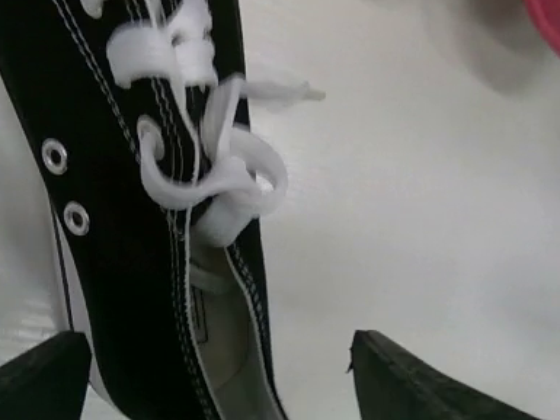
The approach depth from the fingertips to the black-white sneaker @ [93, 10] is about 4.0 cm.
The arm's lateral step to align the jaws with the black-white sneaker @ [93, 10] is 2.6 cm left.
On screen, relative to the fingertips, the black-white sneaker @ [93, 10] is higher.
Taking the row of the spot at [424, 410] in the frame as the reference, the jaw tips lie above it.
